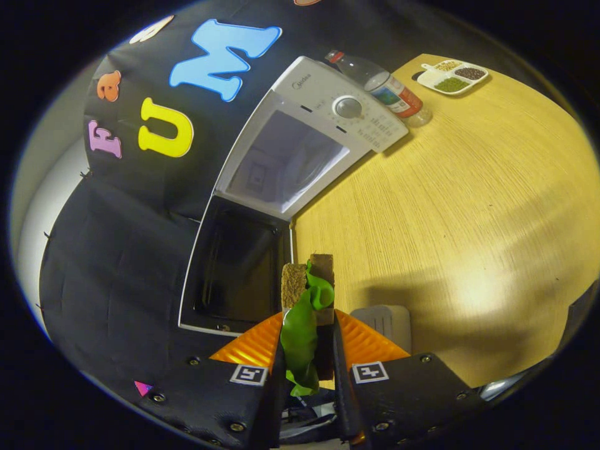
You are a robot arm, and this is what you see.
> Tell me how far into the scene the microwave at (311, 125) sits, measured from the camera. (Unit: cm) Reply in plain English.
Around 31.0 centimeters.
> what depth is the round dial at (349, 107) at
(Unit: cm) Reply in plain English.
The round dial at (349, 107) sits about 24.4 centimeters away.
> Checking: how far is the spot at pixel (235, 365) from my camera right now, in cm? Reply in plain English.
Estimated at 6.2 centimeters.
> I'm trying to figure out if the spot at pixel (268, 272) or the plastic bottle at (389, 88) is closer to the camera. Which? Reply in plain English.
That's the plastic bottle at (389, 88).
> Along the viewing direction, how far away is the spot at pixel (227, 298), in cm? Reply in plain English.
I'd estimate 32.8 centimeters.
> which of the green lettuce leaf at (302, 337) and the desk at (454, 206) does the camera see from farther away
Reply in plain English.
Probably the desk.
> What is the true 3D distance from the green lettuce leaf at (302, 337) to the microwave at (311, 125), in cm? Reply in plain English.
~34.0 centimeters
> From this vantage point, how far off is the spot at pixel (428, 319), in cm? Reply in plain English.
The depth is 18.1 centimeters.
